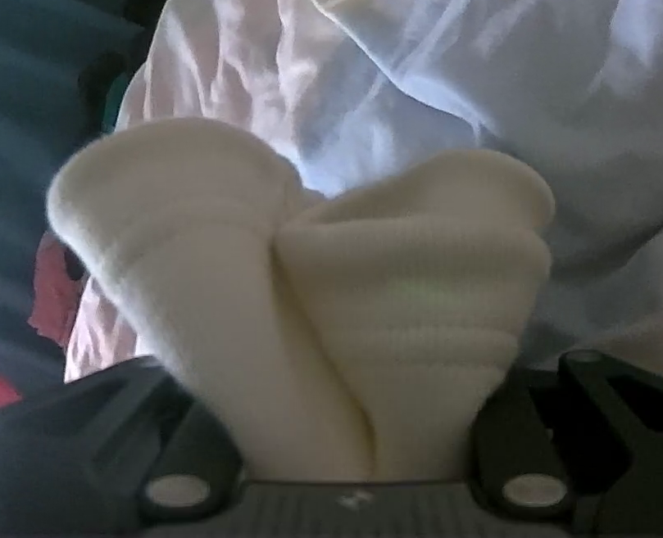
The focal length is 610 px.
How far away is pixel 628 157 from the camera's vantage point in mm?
153

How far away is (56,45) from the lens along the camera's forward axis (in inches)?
59.46

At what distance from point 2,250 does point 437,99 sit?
1.615 meters

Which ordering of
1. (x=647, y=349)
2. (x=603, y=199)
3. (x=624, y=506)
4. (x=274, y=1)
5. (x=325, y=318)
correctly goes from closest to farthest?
(x=624, y=506)
(x=325, y=318)
(x=647, y=349)
(x=603, y=199)
(x=274, y=1)

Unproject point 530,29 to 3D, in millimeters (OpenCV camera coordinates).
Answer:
(69, -82, 192)

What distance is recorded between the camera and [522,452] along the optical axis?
0.218 feet

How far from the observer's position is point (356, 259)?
0.266 feet

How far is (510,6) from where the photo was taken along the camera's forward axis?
0.205m

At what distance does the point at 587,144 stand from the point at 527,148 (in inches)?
0.75

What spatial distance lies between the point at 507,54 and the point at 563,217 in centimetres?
6.6

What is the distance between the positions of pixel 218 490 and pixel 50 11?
178.9 centimetres

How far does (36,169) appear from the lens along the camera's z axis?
153.9 cm

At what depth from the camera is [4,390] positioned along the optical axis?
122.3cm

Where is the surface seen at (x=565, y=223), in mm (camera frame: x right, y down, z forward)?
(66, -12, 164)

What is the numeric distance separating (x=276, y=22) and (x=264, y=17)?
0.73 inches

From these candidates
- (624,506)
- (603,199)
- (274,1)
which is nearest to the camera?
(624,506)

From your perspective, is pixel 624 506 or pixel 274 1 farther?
pixel 274 1

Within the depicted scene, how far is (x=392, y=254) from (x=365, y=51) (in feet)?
0.768

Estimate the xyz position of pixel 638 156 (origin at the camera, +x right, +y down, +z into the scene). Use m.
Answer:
(0.084, -0.029, 0.151)

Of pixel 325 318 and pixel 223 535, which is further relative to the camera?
pixel 325 318

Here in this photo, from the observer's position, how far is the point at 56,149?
1558 millimetres

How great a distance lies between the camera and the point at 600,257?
156mm

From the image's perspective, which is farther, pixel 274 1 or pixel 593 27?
pixel 274 1
